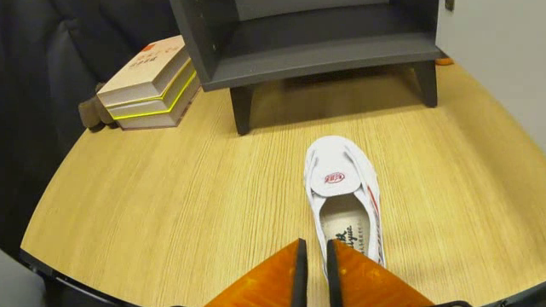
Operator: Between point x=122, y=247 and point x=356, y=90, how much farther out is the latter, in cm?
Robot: 15.3
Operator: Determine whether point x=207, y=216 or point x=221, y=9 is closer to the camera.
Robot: point x=207, y=216
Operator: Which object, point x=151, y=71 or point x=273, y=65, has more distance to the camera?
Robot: point x=151, y=71
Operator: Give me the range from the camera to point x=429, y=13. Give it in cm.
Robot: 31.7
